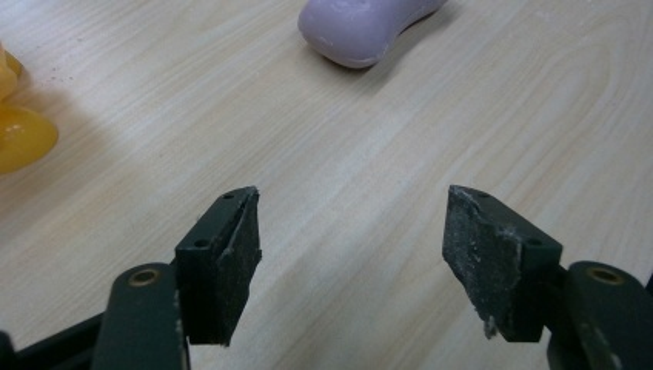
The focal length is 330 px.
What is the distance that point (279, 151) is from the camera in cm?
15.1

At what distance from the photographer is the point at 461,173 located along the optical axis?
0.466 feet

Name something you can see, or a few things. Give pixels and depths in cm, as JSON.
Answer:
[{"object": "soap bar", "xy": [362, 26], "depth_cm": 15.0}]

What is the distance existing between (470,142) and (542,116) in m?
0.04

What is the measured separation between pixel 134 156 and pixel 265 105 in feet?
0.21

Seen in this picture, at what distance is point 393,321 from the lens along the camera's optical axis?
115mm

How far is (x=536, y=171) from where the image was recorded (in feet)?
0.46

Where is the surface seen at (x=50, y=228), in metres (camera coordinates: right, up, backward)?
(-0.115, -0.019, -0.138)

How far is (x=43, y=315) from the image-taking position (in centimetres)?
12.2

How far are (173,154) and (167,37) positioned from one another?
0.09m

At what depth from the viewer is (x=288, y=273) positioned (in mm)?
125

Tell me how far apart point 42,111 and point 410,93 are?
18.8 cm

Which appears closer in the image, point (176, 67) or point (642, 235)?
point (642, 235)

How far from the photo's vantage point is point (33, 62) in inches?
7.43

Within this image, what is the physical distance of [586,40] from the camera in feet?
0.58

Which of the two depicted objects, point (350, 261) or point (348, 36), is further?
point (348, 36)

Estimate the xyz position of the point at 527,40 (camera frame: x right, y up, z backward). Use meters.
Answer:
(0.110, 0.078, -0.179)
